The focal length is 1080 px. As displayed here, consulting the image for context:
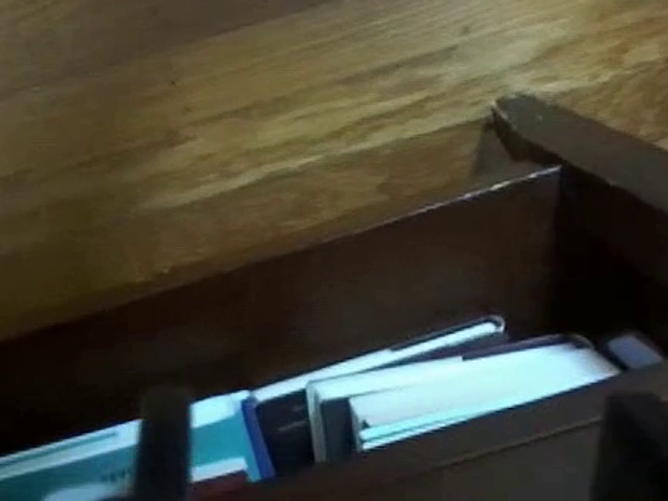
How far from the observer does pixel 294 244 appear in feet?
1.982

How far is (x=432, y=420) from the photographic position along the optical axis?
1.766 feet

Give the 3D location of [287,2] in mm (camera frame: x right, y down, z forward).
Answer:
(-33, -164, 732)

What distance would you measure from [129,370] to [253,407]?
75mm

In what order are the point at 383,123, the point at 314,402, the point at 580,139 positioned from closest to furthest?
the point at 314,402, the point at 580,139, the point at 383,123

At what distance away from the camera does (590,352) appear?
1.914 ft

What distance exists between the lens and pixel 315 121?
75.8cm

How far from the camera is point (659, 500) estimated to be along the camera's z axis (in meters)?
0.146

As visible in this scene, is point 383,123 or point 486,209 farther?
point 383,123

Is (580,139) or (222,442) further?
(580,139)

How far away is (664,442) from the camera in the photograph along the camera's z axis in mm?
149

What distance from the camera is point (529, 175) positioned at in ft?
1.995

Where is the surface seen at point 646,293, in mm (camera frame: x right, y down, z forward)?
(145, 21, 535)

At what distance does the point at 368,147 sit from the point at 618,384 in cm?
42.8

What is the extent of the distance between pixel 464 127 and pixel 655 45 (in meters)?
0.139

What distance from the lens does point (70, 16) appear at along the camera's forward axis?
2.317ft

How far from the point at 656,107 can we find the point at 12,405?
0.492 m

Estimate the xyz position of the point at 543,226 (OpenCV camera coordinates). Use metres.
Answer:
(0.113, -0.012, 0.617)

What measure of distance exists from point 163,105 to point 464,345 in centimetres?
27.0

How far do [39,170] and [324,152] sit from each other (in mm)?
198

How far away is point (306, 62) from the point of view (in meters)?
0.745

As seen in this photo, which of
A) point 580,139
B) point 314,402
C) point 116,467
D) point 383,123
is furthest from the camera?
point 383,123
